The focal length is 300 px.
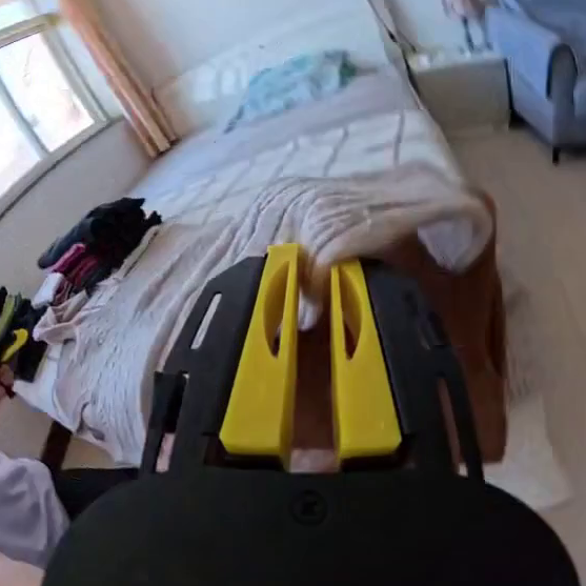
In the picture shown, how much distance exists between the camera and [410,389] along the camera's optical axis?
0.068 m

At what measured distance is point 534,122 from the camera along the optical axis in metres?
1.081

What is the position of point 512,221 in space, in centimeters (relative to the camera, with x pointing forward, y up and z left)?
(96.4, 28.9, -88.2)

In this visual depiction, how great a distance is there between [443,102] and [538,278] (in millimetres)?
1264

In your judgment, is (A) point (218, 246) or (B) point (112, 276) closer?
(A) point (218, 246)

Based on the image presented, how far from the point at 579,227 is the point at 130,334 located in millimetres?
1512

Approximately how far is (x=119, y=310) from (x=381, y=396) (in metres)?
0.763

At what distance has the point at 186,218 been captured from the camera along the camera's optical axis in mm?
916

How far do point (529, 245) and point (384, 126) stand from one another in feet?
2.271

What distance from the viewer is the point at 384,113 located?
0.845m

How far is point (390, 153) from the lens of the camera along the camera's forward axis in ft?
2.068

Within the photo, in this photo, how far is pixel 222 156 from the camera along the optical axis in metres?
1.294

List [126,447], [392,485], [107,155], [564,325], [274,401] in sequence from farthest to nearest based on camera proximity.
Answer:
1. [107,155]
2. [564,325]
3. [126,447]
4. [274,401]
5. [392,485]

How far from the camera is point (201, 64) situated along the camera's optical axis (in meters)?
1.823

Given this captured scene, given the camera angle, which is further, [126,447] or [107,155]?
[107,155]

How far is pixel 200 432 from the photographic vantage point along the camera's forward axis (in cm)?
6.3

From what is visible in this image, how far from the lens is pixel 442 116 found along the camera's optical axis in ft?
4.816

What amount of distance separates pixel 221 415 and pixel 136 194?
195.0 cm

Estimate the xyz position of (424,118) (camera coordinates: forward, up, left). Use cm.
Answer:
(72.9, 51.9, -38.2)

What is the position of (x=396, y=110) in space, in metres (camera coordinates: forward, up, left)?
(0.830, 0.603, -0.332)

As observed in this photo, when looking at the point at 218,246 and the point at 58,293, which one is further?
the point at 58,293

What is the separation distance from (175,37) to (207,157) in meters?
1.357

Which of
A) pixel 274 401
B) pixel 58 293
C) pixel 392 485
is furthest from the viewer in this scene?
pixel 58 293
